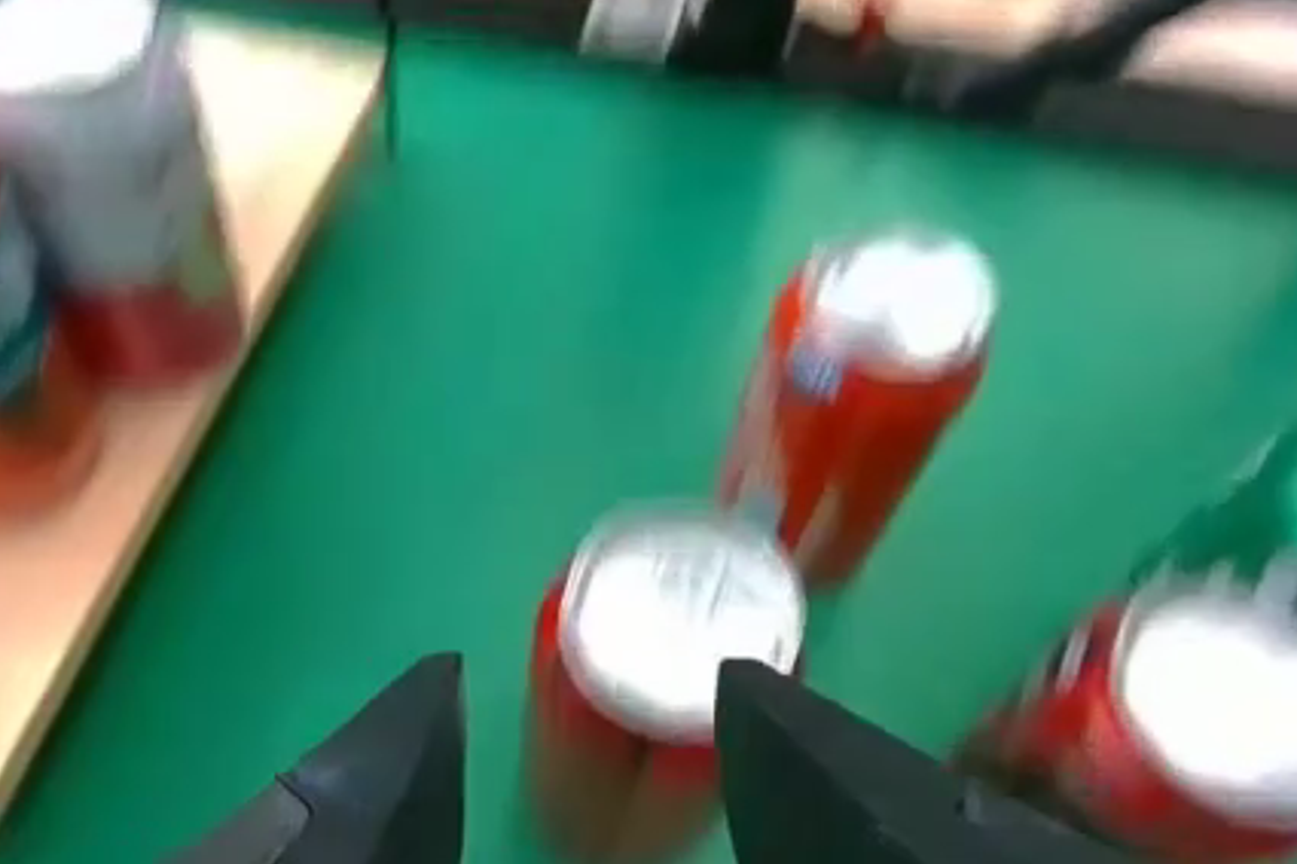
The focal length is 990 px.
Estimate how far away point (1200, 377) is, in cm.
44.5
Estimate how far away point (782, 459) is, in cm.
31.5
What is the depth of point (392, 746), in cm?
8.0
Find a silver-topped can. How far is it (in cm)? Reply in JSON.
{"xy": [77, 93], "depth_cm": 25.9}
